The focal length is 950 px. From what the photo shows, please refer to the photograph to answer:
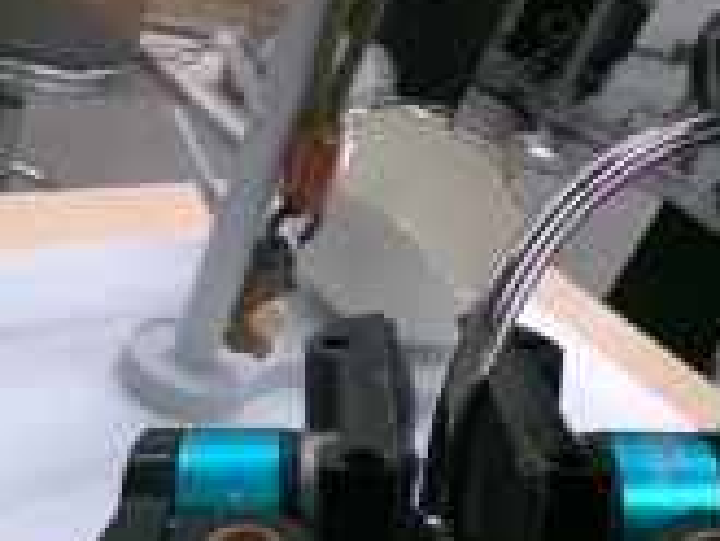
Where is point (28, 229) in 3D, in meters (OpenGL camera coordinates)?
(-0.182, 0.022, -0.518)

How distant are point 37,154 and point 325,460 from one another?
6.508ft

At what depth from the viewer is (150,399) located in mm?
399

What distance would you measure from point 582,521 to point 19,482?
299 millimetres

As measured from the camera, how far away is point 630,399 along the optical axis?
1.902 ft

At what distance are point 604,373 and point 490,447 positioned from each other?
0.527m

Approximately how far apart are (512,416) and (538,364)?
0.015 metres

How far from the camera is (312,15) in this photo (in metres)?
0.339

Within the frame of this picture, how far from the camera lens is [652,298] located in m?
2.152

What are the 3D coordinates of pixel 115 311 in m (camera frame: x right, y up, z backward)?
(-0.117, -0.020, -0.450)

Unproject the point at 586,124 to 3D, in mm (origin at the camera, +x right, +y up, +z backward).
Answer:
(858, 547, -3682)

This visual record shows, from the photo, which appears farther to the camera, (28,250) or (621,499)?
(28,250)

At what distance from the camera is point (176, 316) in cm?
43.8

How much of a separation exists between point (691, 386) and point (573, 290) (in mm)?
114

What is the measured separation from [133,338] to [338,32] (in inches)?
6.36

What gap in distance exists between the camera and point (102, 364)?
41.3 centimetres

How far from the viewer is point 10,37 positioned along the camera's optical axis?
3.977 ft

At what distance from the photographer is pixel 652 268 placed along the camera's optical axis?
214.8cm

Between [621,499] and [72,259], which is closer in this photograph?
[621,499]

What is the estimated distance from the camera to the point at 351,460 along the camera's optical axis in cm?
8.2
